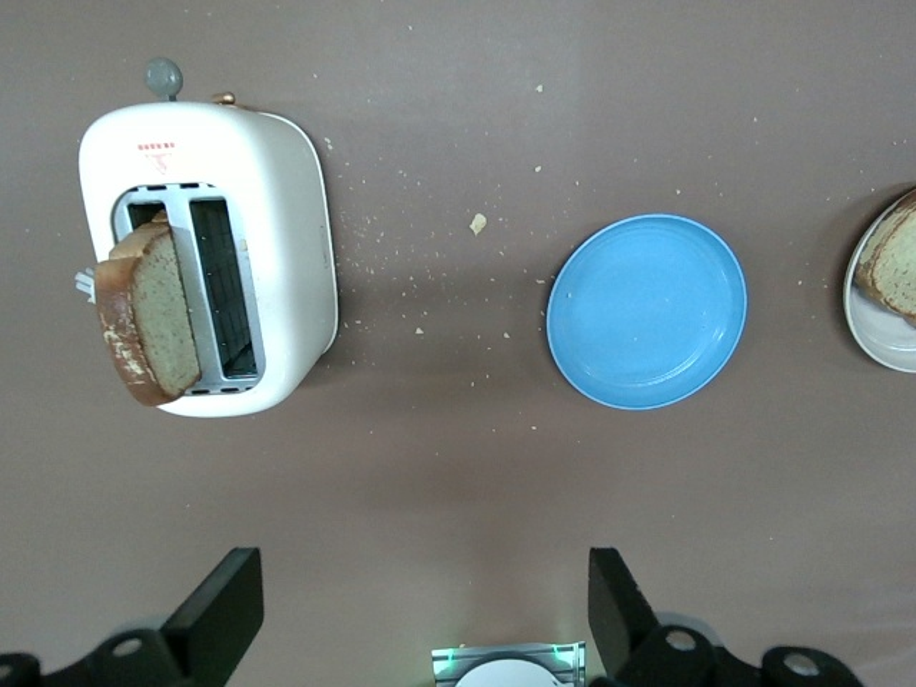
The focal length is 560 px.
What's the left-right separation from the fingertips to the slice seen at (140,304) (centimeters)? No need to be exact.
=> Something like 18 centimeters left.
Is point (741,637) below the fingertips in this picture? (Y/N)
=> Y.
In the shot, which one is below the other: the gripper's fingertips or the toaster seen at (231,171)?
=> In the shot, the gripper's fingertips are below the toaster seen at (231,171).
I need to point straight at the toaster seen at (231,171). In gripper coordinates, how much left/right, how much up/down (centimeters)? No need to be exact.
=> It's 14 centimeters left and 16 centimeters up.
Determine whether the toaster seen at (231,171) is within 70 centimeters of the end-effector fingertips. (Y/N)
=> Y.
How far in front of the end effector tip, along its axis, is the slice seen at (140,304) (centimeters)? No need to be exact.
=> Estimated 17 centimeters.
